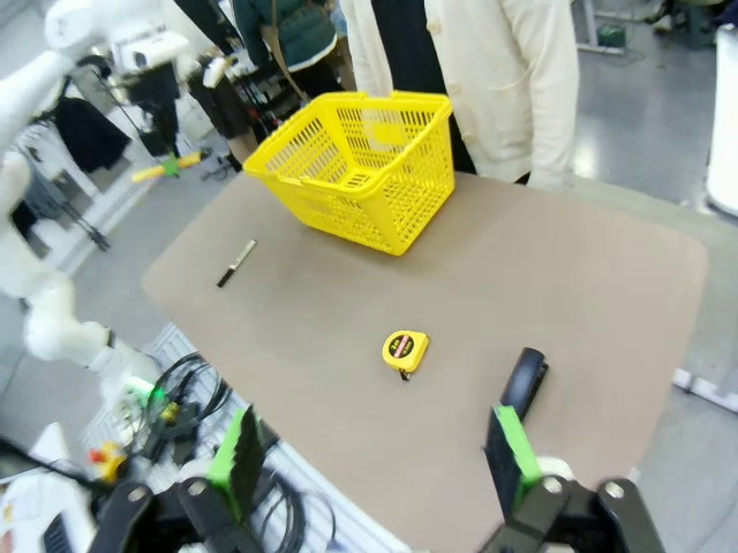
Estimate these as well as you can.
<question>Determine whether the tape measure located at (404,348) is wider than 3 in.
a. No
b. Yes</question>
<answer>a.</answer>
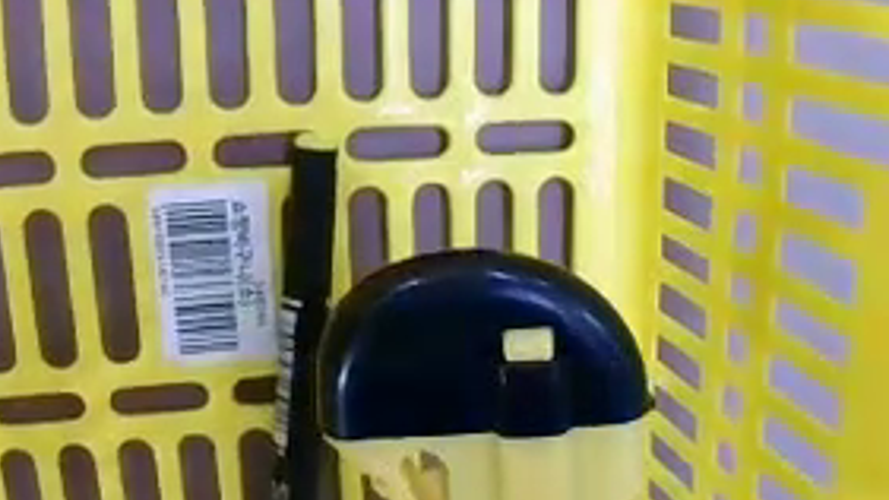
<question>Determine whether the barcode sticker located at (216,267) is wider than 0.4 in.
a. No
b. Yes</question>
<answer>b.</answer>
